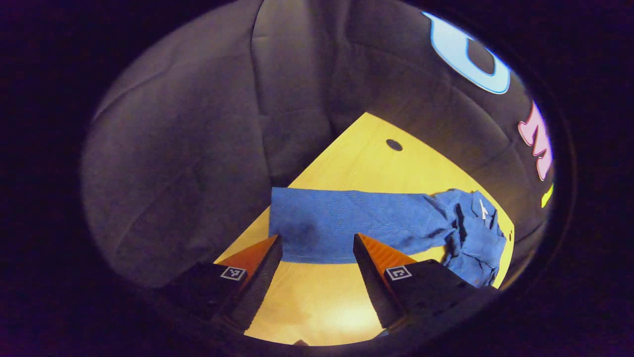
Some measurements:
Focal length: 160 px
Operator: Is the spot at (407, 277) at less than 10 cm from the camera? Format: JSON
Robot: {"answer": true}
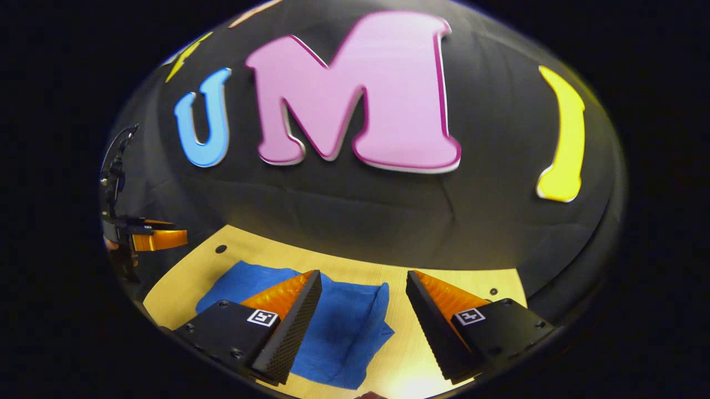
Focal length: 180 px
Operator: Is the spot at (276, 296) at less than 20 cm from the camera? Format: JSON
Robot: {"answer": true}
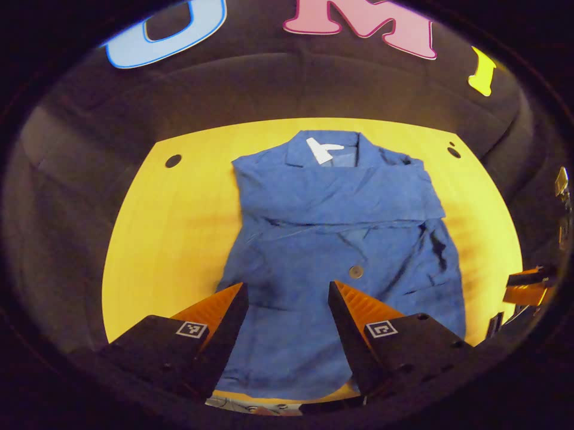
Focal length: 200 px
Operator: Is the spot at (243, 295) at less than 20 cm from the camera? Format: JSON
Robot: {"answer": true}
